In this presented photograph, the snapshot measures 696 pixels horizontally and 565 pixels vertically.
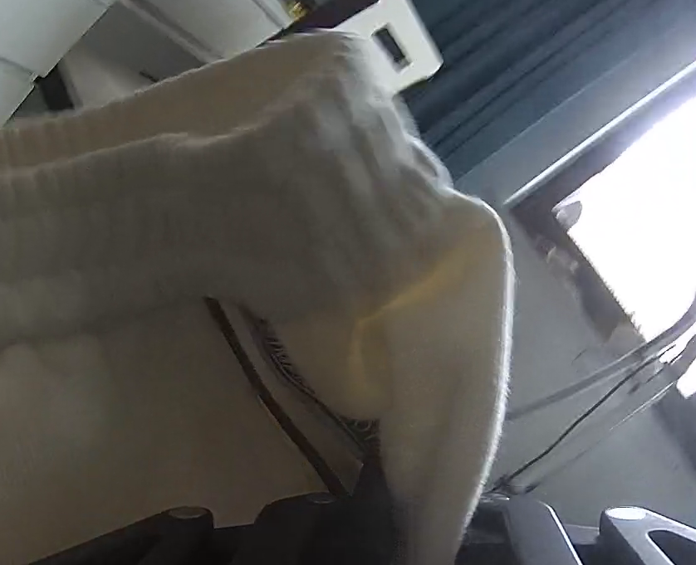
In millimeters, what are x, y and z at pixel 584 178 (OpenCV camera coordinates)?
(672, -306, 1691)

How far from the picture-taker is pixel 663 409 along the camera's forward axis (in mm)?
1506

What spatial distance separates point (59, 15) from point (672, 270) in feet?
5.30

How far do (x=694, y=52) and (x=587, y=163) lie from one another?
48.2 cm

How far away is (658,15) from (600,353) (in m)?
0.98

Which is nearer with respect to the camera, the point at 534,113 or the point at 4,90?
the point at 4,90

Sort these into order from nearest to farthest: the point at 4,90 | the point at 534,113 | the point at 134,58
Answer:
the point at 4,90 < the point at 134,58 < the point at 534,113

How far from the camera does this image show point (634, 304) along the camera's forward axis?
163.2cm

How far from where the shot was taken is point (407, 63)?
1.17 meters

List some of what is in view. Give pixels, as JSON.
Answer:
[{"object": "ribbed elastic waistband", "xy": [85, 209]}]

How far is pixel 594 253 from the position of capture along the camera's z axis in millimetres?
1685

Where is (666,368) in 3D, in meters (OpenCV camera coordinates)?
(0.793, 0.210, 1.408)

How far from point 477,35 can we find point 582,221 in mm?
615

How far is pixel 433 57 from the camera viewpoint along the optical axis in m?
1.20

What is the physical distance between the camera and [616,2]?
1524mm

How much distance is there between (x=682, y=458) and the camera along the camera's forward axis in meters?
1.43

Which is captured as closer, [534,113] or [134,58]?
[134,58]

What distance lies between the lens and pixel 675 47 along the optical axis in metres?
1.53
